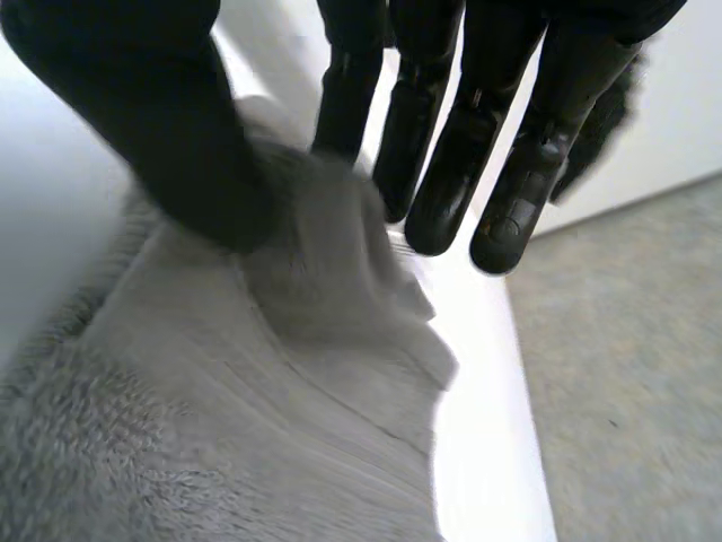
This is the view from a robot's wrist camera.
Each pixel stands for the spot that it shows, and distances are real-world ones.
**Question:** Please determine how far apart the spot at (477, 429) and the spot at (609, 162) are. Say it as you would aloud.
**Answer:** Fifty centimetres

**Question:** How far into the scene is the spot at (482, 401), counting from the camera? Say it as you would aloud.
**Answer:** Forty-nine centimetres

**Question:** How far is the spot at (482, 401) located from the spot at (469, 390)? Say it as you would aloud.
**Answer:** Three centimetres

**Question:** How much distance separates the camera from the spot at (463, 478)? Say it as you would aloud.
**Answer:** Thirty-nine centimetres

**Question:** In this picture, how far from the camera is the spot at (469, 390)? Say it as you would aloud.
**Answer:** Forty-seven centimetres

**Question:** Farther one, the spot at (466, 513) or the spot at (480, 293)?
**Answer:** The spot at (480, 293)

